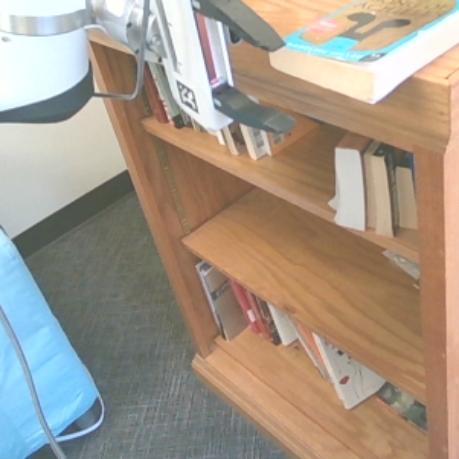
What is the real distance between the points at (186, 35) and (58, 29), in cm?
13.6
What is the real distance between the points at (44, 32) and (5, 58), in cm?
5.1
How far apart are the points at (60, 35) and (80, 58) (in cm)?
3.7
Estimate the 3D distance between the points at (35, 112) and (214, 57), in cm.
19.5
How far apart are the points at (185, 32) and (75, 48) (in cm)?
13.6
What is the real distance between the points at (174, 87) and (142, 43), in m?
0.060
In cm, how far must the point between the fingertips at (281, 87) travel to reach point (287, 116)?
4.1
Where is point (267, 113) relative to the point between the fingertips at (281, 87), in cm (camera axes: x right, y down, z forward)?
-1.4, 2.0, 3.9
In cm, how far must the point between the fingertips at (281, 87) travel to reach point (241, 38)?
5.3
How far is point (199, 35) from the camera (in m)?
0.549
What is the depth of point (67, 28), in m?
0.582
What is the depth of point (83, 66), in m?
0.619
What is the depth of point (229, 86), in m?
0.580
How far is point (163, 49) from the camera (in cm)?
59.2
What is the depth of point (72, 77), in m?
0.609
